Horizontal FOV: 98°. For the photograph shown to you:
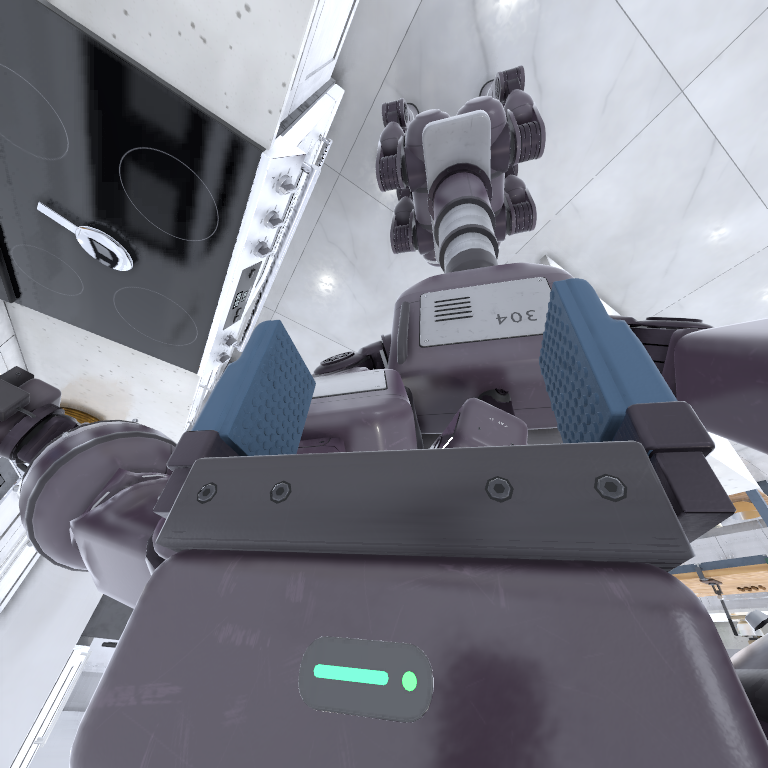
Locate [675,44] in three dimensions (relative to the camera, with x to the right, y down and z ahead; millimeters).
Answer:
(1017, -1185, 1164)

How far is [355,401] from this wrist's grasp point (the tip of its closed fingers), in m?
0.198

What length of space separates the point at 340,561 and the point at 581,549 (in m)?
0.039

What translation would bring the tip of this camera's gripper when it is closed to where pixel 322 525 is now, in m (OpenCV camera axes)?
(-0.023, 0.043, -0.067)

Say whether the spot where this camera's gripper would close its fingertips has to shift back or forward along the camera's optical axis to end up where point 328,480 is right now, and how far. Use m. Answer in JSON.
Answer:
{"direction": "back", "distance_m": 0.061}

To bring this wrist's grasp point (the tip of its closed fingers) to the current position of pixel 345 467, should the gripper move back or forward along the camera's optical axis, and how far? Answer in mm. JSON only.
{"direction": "back", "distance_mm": 60}

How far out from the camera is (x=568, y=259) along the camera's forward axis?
1.778m

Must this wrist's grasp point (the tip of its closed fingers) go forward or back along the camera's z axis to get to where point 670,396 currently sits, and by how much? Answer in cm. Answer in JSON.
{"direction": "back", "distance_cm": 5.9}

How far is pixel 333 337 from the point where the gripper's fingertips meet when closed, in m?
2.264

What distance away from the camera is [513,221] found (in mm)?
1131

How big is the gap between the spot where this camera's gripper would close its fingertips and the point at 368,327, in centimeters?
215.1

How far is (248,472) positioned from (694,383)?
43.6 centimetres

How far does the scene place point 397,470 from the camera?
66 mm

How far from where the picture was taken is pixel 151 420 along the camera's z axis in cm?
161.8

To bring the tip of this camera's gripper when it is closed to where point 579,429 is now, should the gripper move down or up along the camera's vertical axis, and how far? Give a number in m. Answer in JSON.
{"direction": "down", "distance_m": 0.029}

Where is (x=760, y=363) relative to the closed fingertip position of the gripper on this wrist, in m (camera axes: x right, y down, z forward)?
(0.292, 0.000, 0.138)

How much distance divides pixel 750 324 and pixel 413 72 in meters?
1.495

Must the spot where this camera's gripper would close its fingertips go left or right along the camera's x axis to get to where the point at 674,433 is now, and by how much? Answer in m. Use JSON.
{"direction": "right", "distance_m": 0.045}

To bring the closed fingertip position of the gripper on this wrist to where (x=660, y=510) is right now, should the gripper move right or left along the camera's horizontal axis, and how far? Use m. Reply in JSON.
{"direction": "right", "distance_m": 0.032}

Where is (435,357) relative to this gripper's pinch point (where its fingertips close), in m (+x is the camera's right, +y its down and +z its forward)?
(0.061, -0.021, 0.341)
